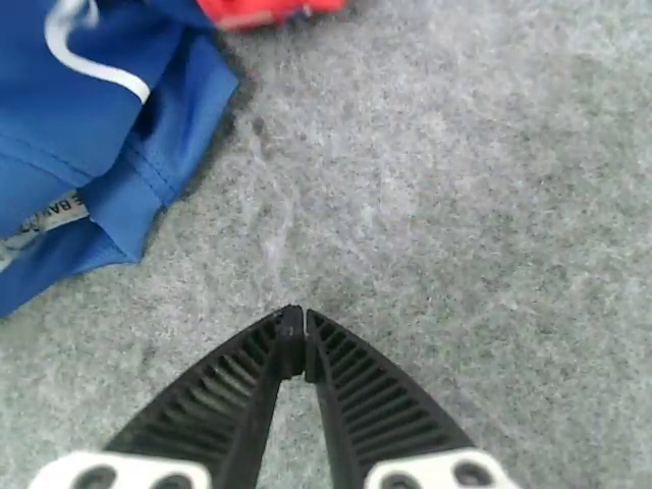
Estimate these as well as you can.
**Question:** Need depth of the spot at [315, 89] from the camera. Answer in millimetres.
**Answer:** 168 mm

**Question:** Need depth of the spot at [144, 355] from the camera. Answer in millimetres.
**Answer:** 155 mm

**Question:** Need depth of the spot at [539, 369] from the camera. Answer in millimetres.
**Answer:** 148 mm

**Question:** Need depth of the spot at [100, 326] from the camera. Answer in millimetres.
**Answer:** 157 mm

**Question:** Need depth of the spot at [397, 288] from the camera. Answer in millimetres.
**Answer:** 155 mm

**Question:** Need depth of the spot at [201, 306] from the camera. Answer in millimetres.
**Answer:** 157 mm

